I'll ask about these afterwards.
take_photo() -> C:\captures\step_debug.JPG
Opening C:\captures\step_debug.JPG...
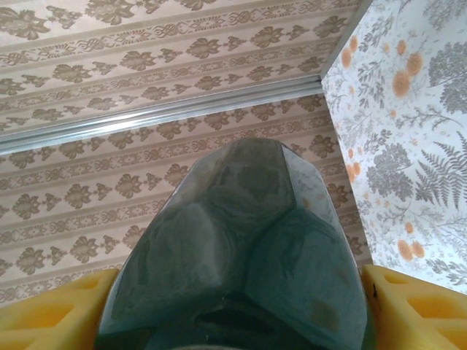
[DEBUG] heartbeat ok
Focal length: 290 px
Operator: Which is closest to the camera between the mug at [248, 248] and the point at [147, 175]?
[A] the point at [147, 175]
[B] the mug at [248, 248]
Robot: [B]
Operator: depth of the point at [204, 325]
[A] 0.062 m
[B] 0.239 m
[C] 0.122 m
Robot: [A]
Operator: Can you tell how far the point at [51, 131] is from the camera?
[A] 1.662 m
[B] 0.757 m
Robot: [B]
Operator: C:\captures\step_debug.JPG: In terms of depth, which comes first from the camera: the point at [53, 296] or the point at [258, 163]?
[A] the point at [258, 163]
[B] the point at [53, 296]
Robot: [B]
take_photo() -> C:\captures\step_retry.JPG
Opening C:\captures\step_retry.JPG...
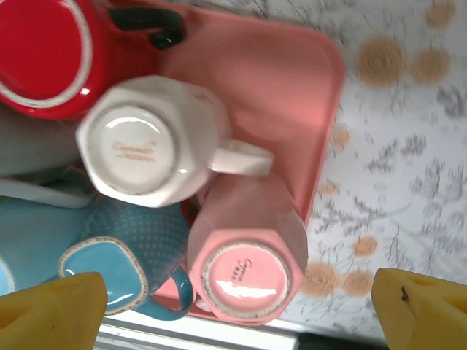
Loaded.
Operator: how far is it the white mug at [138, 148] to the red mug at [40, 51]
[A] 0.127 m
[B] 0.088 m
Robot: [B]
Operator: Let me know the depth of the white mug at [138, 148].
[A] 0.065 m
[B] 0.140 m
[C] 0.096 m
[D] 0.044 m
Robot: [B]
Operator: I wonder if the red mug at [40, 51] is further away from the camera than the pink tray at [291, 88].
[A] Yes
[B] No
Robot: [B]
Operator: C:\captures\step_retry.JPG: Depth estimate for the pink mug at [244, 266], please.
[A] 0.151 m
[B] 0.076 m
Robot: [A]
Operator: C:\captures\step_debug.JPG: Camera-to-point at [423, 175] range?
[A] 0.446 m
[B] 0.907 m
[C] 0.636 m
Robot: [A]
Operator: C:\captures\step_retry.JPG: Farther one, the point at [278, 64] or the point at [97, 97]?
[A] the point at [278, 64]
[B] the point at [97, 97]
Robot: [A]
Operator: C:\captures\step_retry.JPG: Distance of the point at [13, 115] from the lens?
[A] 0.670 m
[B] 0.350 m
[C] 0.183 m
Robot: [C]
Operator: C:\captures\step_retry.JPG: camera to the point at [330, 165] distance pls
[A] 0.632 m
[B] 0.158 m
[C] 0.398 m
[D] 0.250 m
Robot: [D]
